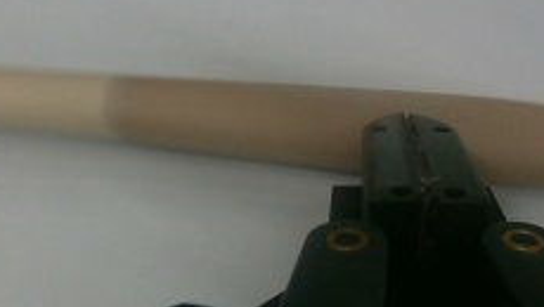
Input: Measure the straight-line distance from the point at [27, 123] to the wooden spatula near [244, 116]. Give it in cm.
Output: approximately 5.7 cm
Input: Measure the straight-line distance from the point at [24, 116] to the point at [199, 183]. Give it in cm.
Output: approximately 4.6 cm
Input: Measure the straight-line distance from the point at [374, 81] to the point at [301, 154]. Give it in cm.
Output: approximately 4.5 cm
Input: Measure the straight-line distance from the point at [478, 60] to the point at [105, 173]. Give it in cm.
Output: approximately 10.2 cm
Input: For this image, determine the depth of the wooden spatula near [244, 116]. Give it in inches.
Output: approximately 4.5 in
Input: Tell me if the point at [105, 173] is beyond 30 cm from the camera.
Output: no
